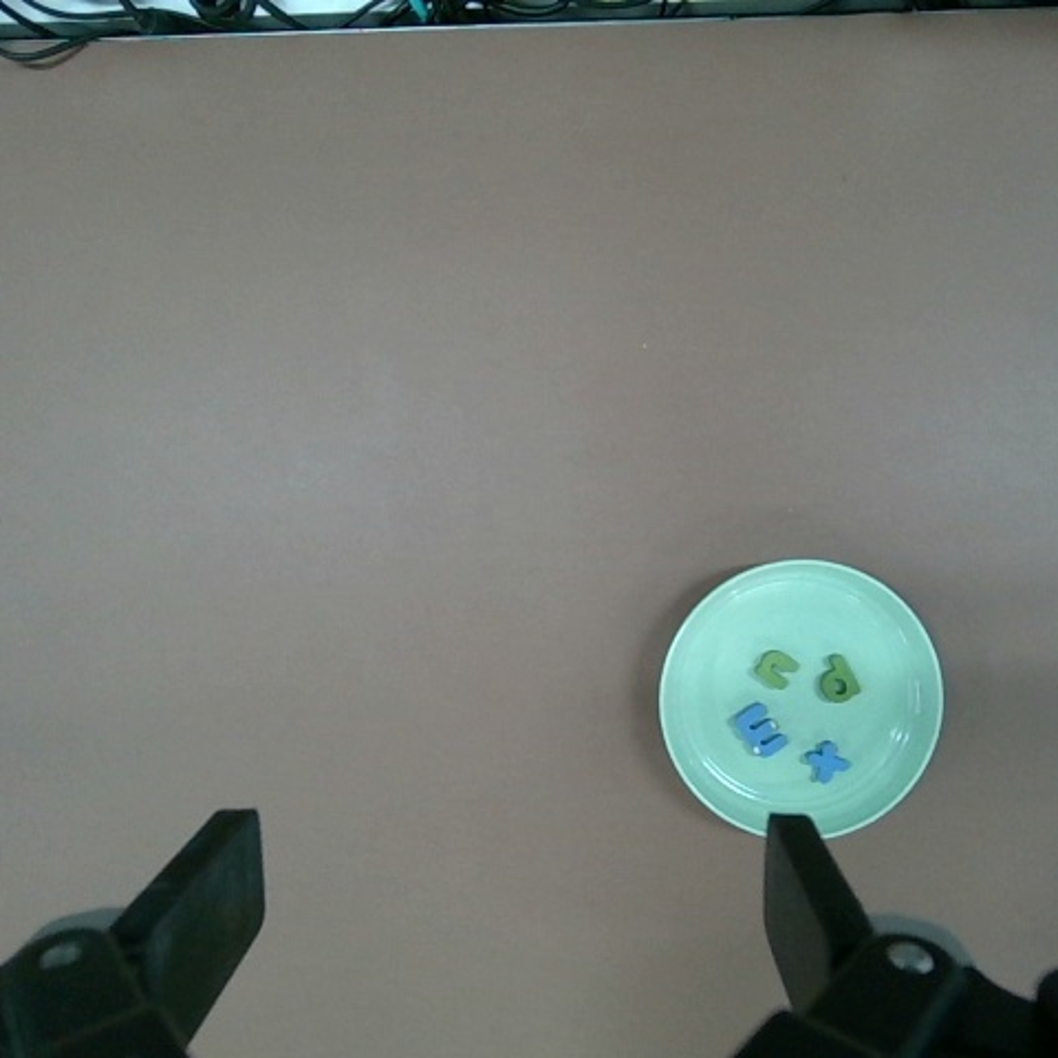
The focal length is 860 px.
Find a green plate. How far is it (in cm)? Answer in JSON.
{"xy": [812, 611], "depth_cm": 61.8}
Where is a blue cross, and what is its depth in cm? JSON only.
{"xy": [821, 759], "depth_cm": 61.6}
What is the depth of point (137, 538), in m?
0.631
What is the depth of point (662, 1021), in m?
0.633
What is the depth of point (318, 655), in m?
0.631
